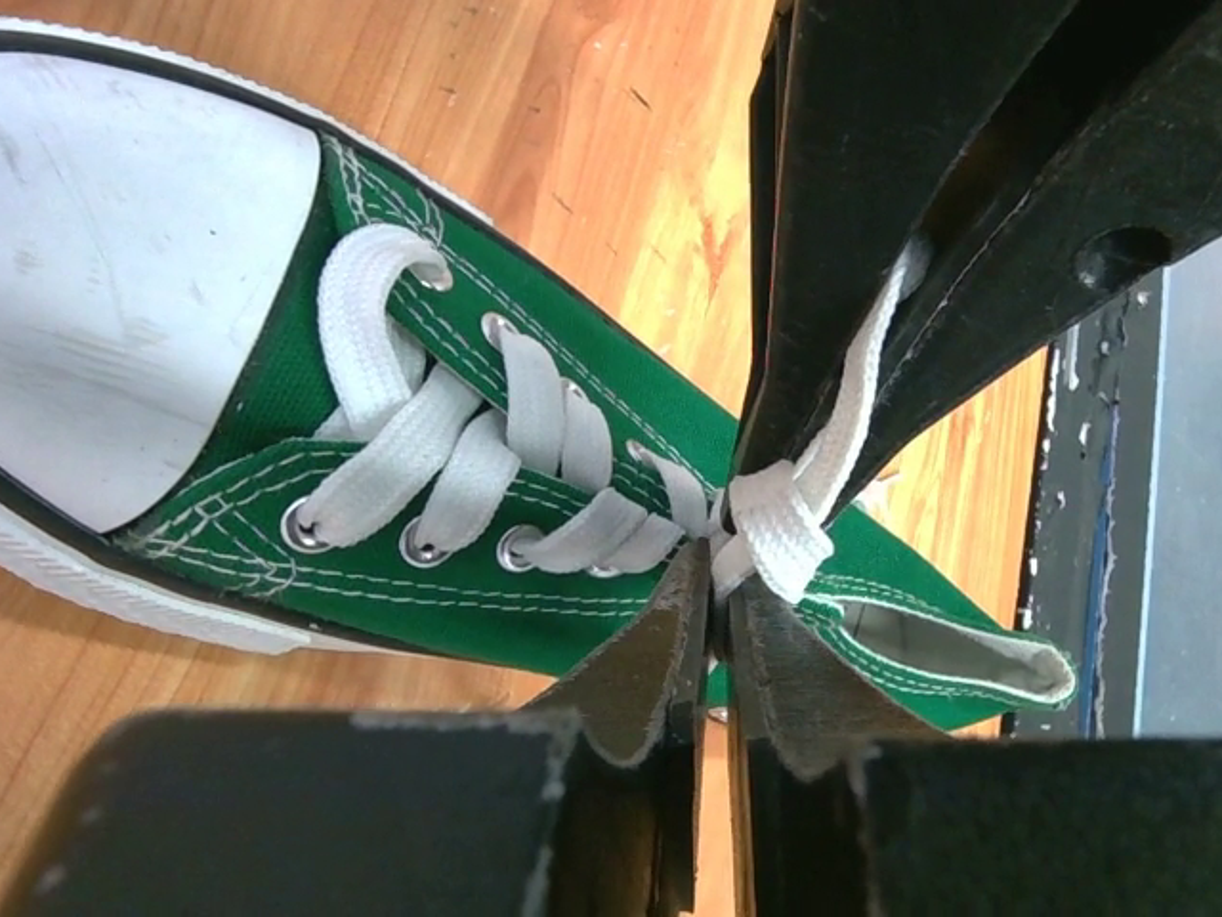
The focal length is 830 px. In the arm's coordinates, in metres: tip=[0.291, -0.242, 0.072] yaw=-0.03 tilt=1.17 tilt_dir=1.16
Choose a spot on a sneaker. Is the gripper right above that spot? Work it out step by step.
Sneaker: pixel (287, 425)
Where the gripper would land: (542, 564)
Error right in the image ≈ -0.069 m
Error up in the image ≈ 0.019 m
Image right, in the arm's axes = (cos(yaw), sin(yaw)) = (cos(-0.03), sin(-0.03)) = (1.000, -0.030)
Image up, in the arm's axes = (-sin(yaw), cos(yaw)) = (0.030, 1.000)
Move = error right × image right + error up × image up = -0.069 × (1.000, -0.030) + 0.019 × (0.030, 1.000) = (-0.068, 0.021) m
Target = tip + move = (0.291, -0.242) + (-0.068, 0.021) = (0.223, -0.221) m
Length of the move = √((-0.068)² + 0.021²) = 0.071 m
Lined up (within 0.02 m)? 0.071 ≥ 0.02, so no
